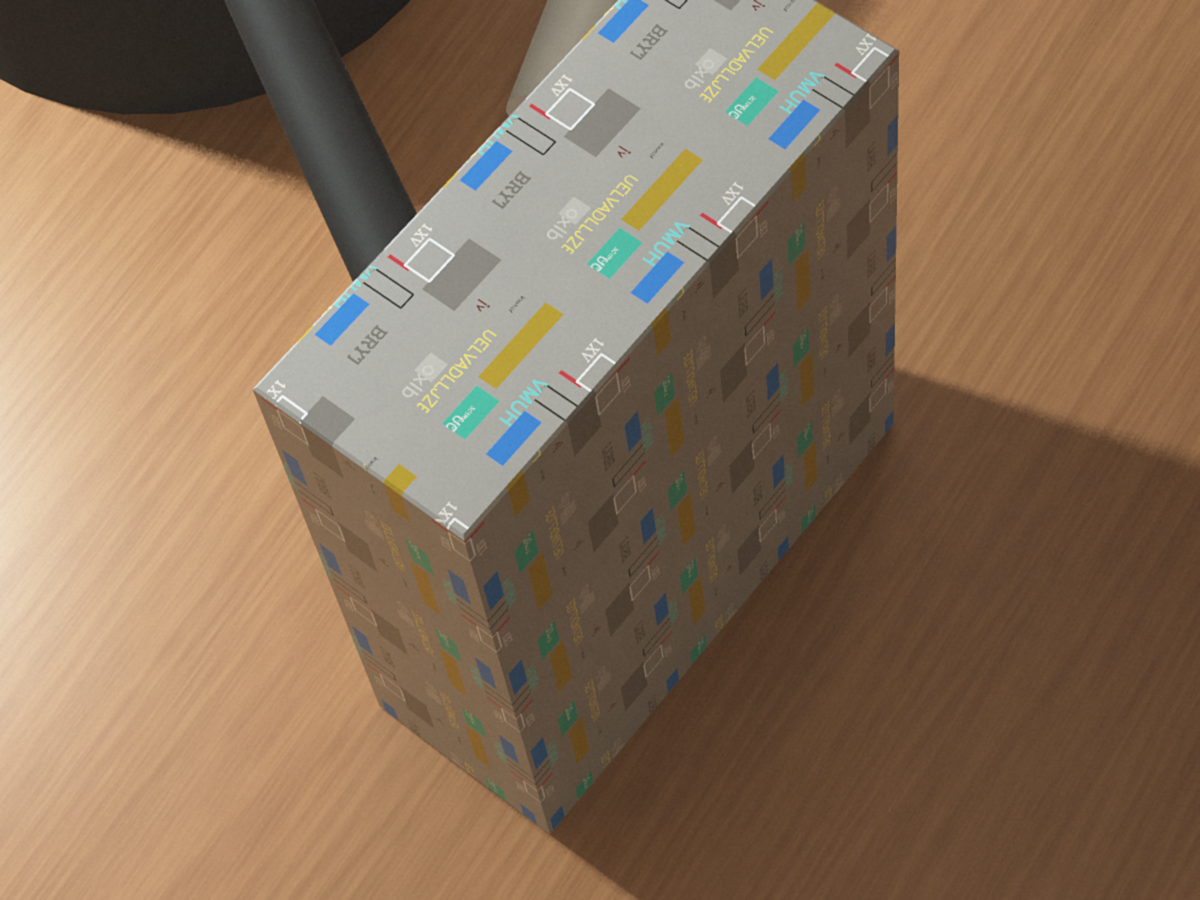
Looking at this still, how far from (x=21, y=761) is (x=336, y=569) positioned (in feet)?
0.477

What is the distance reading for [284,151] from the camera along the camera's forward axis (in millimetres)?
894

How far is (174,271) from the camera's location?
2.878ft

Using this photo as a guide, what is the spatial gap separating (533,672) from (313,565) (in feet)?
0.476

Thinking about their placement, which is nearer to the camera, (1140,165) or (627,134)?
(627,134)

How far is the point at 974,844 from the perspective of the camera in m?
0.773

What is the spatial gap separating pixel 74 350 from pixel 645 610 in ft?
0.731

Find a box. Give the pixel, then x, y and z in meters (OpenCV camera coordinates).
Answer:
[604,381], at (0.001, -0.015, 0.633)

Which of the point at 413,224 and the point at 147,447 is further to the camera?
the point at 147,447

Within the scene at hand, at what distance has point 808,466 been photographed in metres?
0.788

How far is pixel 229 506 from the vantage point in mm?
839

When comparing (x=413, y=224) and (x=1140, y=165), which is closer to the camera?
(x=413, y=224)

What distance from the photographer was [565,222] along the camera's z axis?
2.138ft

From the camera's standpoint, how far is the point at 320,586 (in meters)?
0.824

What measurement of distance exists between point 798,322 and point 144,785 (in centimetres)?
23.3

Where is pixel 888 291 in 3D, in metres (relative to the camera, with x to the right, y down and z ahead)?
(0.076, -0.042, 0.760)

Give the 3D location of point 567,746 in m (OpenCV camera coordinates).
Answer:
(-0.009, 0.078, 0.753)

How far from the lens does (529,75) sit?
34.28 inches
